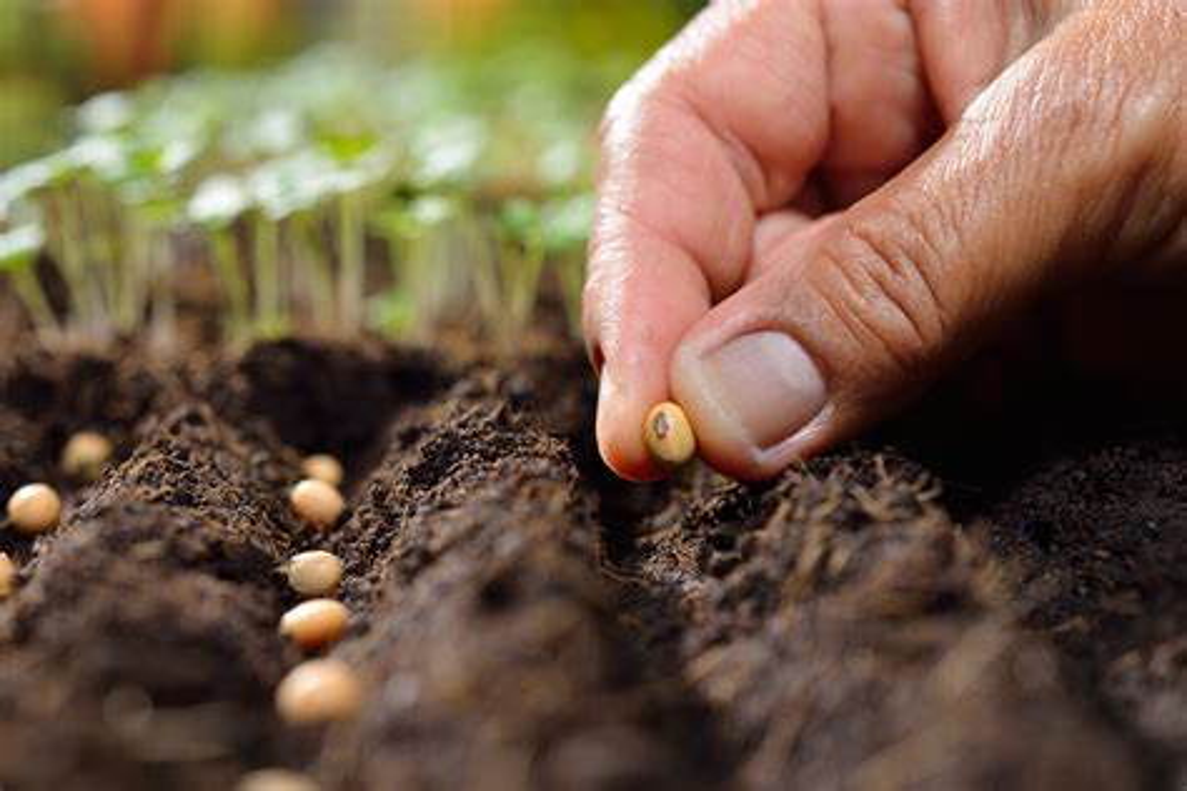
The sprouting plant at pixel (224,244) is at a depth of 0.397 meters.
